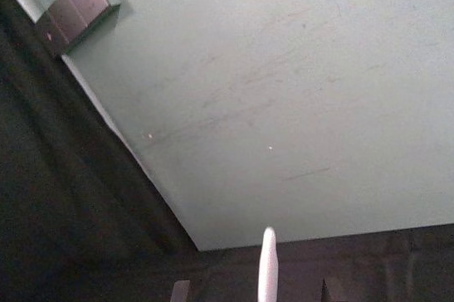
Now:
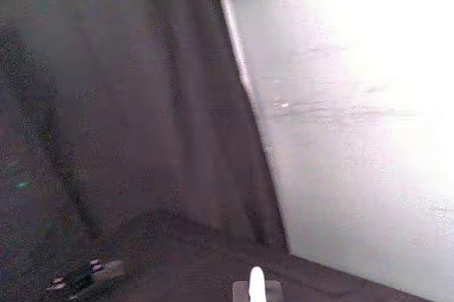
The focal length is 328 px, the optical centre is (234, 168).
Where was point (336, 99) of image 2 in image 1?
[185, 119]
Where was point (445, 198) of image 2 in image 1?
[287, 169]
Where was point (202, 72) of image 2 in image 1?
[67, 129]
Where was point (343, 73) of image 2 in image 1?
[181, 98]
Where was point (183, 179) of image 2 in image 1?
[83, 228]
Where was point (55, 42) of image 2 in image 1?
out of view
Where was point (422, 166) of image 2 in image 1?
[262, 150]
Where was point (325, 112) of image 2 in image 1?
[182, 132]
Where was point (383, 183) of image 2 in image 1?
[244, 173]
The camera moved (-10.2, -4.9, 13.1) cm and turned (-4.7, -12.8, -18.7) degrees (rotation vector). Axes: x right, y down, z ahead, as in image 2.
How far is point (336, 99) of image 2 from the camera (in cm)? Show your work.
In image 1: (185, 119)
Lens distortion: small
With the camera's turn undone = (185, 119) rotated by (4.7, 12.8, 18.7) degrees = (280, 90)
Shift in x = 280 - 336 = -56 px
Pixels from centre = 280 - 234 = 46 px
Depth = (focal length * move right - pixels from centre * move ahead) / shift = (328 * (-10.2) - 46 * 13.1) / (-56) = (-3345.6 - 602.6) / (-56) = -3948.2 / (-56) = 70.5 cm
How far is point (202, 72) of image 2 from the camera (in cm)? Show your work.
In image 1: (67, 129)
Lens distortion: small
With the camera's turn undone = (67, 129) rotated by (4.7, 12.8, 18.7) degrees = (171, 68)
Shift in x = 171 - 202 = -31 px
Pixels from centre = 171 - 234 = -63 px
Depth = (focal length * move right - pixels from centre * move ahead) / shift = (328 * (-10.2) - (-63) * 13.1) / (-31) = (-3345.6 - (-825.3)) / (-31) = -2520.3 / (-31) = 81.3 cm
